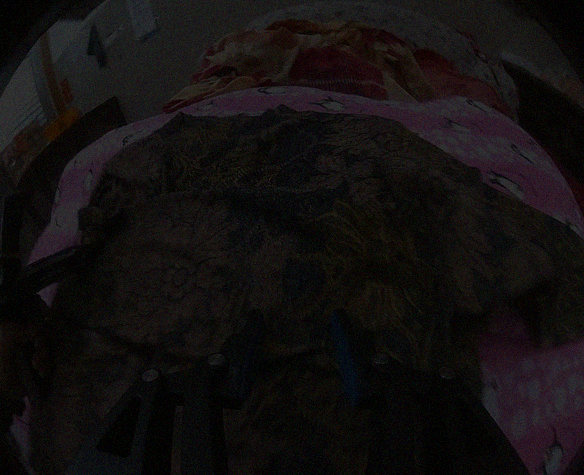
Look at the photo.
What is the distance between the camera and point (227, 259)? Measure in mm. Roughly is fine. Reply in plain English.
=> It's roughly 143 mm from the lens.
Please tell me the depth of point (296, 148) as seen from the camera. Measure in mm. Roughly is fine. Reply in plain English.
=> Somewhere near 166 mm.
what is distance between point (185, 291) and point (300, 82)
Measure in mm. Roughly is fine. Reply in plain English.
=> Looks like 610 mm.
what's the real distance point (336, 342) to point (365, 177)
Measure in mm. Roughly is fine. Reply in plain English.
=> It's about 101 mm.
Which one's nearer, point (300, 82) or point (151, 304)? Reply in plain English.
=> Point (151, 304) is nearer the lens.
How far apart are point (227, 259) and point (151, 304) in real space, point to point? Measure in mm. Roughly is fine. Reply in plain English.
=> Around 65 mm.
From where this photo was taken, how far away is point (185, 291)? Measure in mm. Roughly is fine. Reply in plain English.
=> Somewhere near 135 mm.
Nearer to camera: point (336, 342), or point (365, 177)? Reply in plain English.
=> Point (336, 342), by the look of it.
